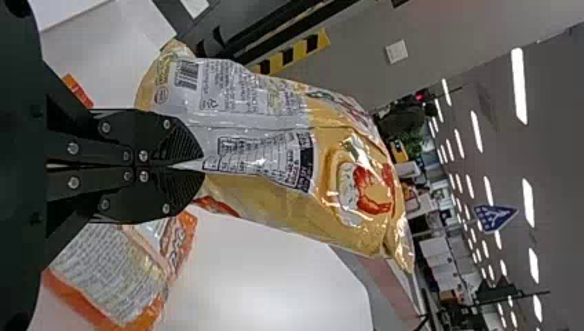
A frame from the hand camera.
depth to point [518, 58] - 3847mm.
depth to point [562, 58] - 3111mm.
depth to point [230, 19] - 2691mm.
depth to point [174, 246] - 346mm.
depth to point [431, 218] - 9519mm.
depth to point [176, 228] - 361mm.
